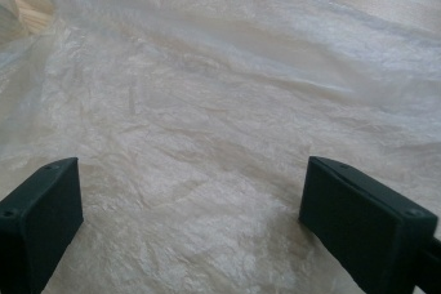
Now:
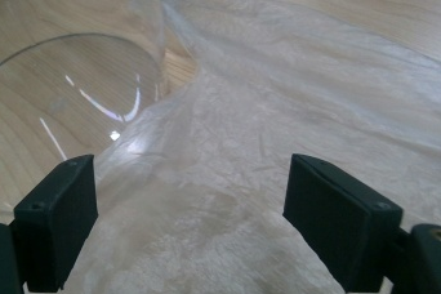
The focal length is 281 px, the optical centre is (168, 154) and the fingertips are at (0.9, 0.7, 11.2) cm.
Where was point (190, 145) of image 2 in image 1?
[42, 111]
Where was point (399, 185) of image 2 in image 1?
[276, 127]
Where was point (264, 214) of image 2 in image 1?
[139, 182]
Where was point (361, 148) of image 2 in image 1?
[238, 93]
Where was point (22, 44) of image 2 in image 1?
out of view
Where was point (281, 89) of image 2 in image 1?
[156, 38]
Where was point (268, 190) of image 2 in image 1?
[141, 153]
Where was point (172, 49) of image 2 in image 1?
[26, 1]
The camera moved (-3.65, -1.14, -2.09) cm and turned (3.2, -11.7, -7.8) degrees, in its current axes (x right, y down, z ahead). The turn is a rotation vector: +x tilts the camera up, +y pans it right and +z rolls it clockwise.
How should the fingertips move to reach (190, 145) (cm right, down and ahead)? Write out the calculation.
In image 1: (42, 111)
Lens distortion: small
Corrected for the turn = (42, 111) rotated by (-3.2, 11.7, 7.8) degrees = (112, 117)
Shift in x = 112 - 190 = -78 px
Pixels from centre = 112 - 168 = -56 px
Depth = (focal length * move right - pixels from centre * move ahead) / shift = (281 * (-3.65) - (-56) * (-2.09)) / (-78) = (-1025.65 - 117.04) / (-78) = -1142.69 / (-78) = 14.6 cm
Right of the camera = (x - centre x) * depth / focal length = (190 - 168) * 14.6 / 281 = 1.1 cm
Down from the camera = (y - centre y) * depth / focal length = (145 - 154) * 14.6 / 281 = -0.5 cm
From the fingertips = (right, down, depth) - fingertips = (1.1, -0.5, 14.6) - (0.9, 0.7, 11.2) = (0.2, -1.2, 3.4) cm
Between the fingers? no
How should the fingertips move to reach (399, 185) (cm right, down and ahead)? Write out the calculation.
In image 1: (276, 127)
Lens distortion: small
Corrected for the turn = (276, 127) rotated by (-3.2, 11.7, 7.8) degrees = (350, 161)
Shift in x = 350 - 399 = -49 px
Pixels from centre = 350 - 168 = 182 px
Depth = (focal length * move right - pixels from centre * move ahead) / shift = (281 * (-3.65) - 182 * (-2.09)) / (-49) = (-1025.65 - (-380.38)) / (-49) = -645.27 / (-49) = 13.2 cm
Right of the camera = (x - centre x) * depth / focal length = (399 - 168) * 13.2 / 281 = 10.9 cm
Down from the camera = (y - centre y) * depth / focal length = (185 - 154) * 13.2 / 281 = 1.5 cm
From the fingertips = (right, down, depth) - fingertips = (10.9, 1.5, 13.2) - (0.9, 0.7, 11.2) = (10.0, 0.8, 2.0) cm
Between the fingers? no
